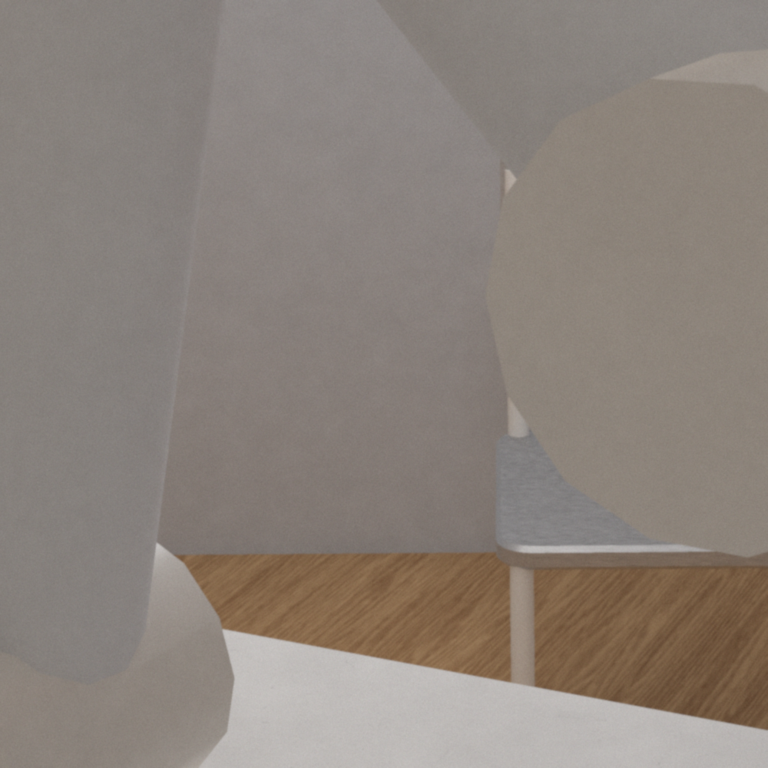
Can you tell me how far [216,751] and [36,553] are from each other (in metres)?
0.393

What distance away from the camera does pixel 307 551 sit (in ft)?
11.913

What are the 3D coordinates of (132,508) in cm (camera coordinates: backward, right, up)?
(-70.0, -8.4, -4.1)

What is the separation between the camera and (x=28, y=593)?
69.4 centimetres

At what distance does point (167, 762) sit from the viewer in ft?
2.487

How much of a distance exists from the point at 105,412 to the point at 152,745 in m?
0.139

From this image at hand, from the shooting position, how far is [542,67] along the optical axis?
48.9 centimetres

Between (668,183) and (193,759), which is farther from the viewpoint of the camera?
(193,759)

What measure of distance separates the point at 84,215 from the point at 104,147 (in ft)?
0.074

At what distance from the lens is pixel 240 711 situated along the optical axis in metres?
1.100

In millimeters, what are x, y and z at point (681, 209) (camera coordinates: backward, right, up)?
(-450, 64, 37)

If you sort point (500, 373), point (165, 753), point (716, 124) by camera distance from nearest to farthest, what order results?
point (716, 124), point (165, 753), point (500, 373)

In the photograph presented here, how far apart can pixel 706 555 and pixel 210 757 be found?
144.2 cm

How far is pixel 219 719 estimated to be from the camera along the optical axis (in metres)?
0.780

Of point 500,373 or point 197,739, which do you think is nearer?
point 197,739

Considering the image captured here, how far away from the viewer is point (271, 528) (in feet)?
11.881

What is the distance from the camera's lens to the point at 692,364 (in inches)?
18.06

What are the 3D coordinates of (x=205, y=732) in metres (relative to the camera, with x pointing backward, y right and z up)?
(-0.774, -0.066, -0.129)

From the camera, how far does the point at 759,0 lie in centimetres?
48.3

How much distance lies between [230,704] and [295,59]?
266.5cm

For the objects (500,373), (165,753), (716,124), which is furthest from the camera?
(500,373)

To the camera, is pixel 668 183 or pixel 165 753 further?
pixel 165 753

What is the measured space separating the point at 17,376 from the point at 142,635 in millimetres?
128
